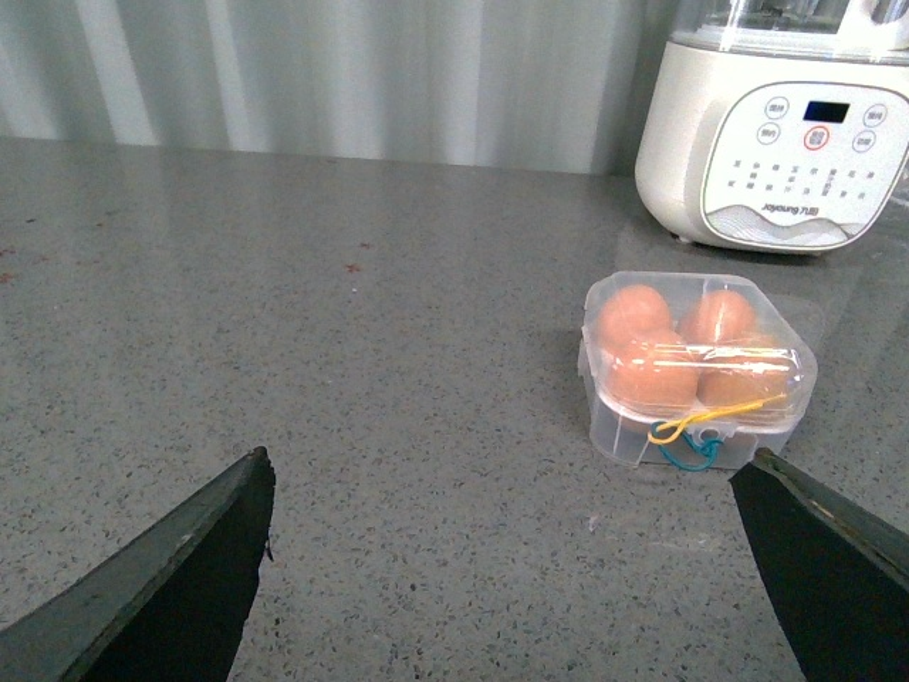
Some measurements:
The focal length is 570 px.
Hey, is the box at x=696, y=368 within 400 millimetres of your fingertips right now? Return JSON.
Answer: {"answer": true}
